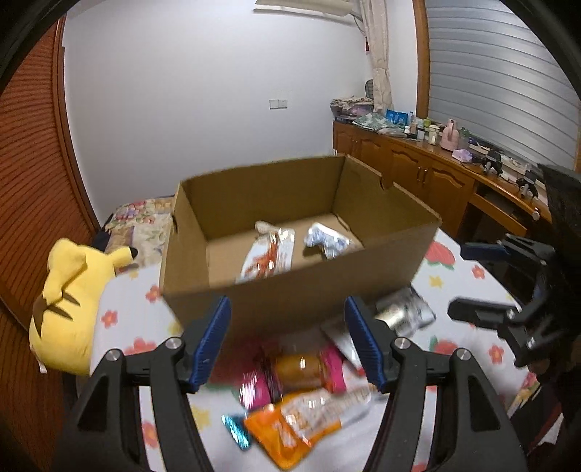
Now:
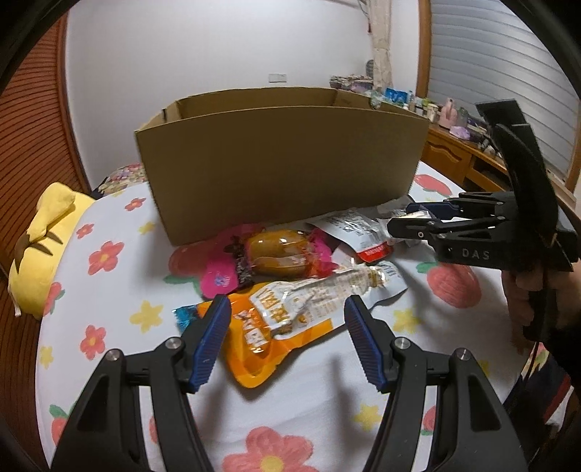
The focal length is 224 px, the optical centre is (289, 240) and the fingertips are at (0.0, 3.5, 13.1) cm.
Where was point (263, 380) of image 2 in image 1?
[294, 462]
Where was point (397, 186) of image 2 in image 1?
[404, 280]
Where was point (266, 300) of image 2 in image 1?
[294, 415]
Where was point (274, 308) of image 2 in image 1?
[300, 420]
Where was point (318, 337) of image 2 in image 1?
[331, 432]
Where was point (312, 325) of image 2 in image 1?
[327, 426]
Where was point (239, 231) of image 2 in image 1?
[263, 343]
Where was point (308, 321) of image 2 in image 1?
[324, 424]
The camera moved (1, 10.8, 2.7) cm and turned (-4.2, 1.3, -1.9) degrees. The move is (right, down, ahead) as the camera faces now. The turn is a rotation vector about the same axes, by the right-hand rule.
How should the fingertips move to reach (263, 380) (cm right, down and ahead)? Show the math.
Match in image 1: (294, 462)
Lens distortion: too large to triangulate
Estimated depth ≈ 11.1 cm
Right of the camera ≈ -1.5 cm
Down from the camera ≈ 8.1 cm
From the fingertips = (right, down, depth) - fingertips = (-1.5, 8.1, 11.1) - (0.0, 3.5, 13.1) = (-1.5, 4.6, -2.0) cm
Would closing now pinch that exact spot? no
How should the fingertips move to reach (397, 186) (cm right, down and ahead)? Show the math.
Match in image 1: (404, 280)
Lens distortion: too large to triangulate
Estimated depth ≈ 25.5 cm
Right of the camera ≈ 13.9 cm
Down from the camera ≈ -7.0 cm
From the fingertips = (right, down, depth) - fingertips = (13.9, -7.0, 25.5) - (0.0, 3.5, 13.1) = (13.9, -10.5, 12.4) cm
Would closing now pinch that exact spot? no
